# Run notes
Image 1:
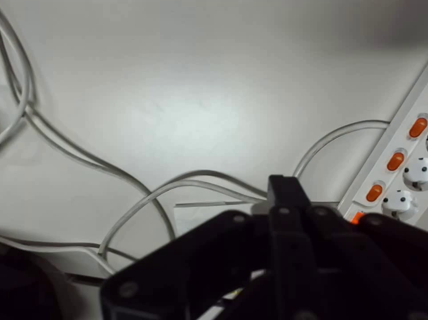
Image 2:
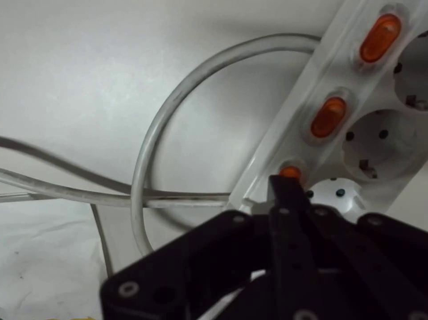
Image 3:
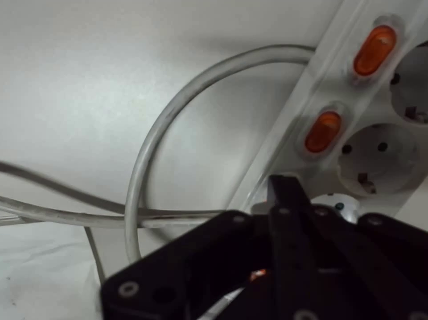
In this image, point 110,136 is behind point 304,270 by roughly 0.131 metres.
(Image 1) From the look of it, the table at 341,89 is 0.382 metres from the camera.
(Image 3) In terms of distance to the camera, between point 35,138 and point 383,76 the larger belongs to point 35,138.
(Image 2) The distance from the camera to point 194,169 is 0.235 metres.
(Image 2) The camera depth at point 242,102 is 0.211 metres.
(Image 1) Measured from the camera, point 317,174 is 0.422 metres away.
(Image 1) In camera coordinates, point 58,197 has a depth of 0.524 metres.
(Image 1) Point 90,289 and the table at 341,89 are 0.514 metres apart.
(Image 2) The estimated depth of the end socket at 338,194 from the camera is 0.190 metres.
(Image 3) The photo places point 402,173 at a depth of 0.169 metres.
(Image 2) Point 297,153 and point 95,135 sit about 0.139 metres from each other.
